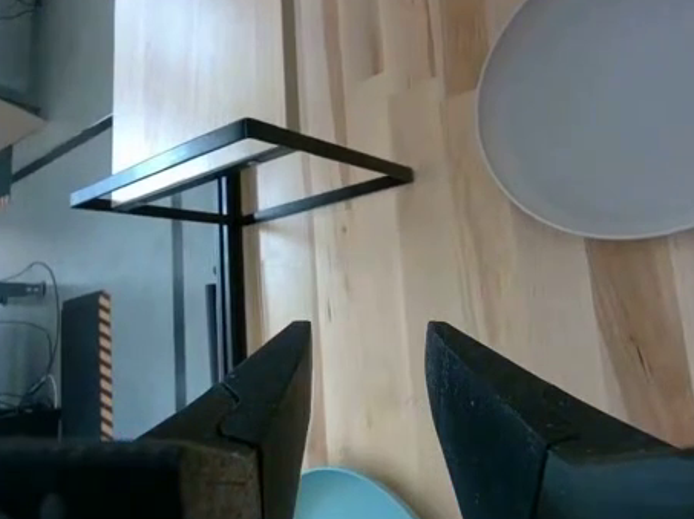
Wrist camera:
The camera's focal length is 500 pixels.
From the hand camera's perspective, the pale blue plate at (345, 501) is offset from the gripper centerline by 274 millimetres down.
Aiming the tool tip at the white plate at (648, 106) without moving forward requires 184 millimetres right and 40 millimetres up.
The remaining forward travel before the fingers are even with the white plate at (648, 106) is 217 millimetres.
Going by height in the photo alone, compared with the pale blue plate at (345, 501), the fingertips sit higher.
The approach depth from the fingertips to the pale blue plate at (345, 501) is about 220 millimetres.
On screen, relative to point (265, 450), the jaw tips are higher.
